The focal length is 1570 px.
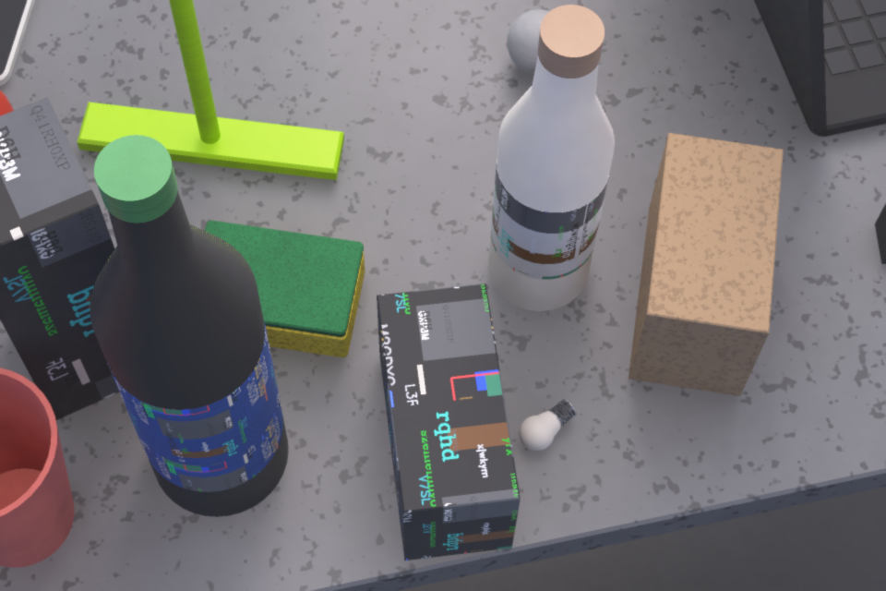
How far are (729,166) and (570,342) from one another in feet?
0.448

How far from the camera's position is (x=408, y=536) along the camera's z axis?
0.812 meters

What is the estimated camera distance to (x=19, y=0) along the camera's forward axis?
100.6cm

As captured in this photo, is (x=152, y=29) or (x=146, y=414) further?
(x=152, y=29)

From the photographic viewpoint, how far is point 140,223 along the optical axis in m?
0.618

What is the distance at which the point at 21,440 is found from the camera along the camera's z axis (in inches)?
33.00

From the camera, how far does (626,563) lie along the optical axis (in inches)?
67.42

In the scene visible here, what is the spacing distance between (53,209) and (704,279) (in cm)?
33.9

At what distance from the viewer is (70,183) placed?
2.394ft

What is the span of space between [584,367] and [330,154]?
20.3 cm

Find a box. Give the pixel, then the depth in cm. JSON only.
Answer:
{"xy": [51, 259], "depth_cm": 74.5}

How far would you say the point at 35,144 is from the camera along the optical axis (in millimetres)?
739

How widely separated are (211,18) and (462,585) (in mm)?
863

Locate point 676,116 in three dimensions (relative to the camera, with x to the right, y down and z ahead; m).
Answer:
(0.146, -0.112, 0.982)

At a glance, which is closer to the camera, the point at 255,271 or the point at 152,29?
the point at 255,271

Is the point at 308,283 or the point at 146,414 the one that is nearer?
the point at 146,414

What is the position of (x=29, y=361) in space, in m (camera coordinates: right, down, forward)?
(-0.215, 0.034, 0.814)

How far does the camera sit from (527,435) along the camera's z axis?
0.865 m
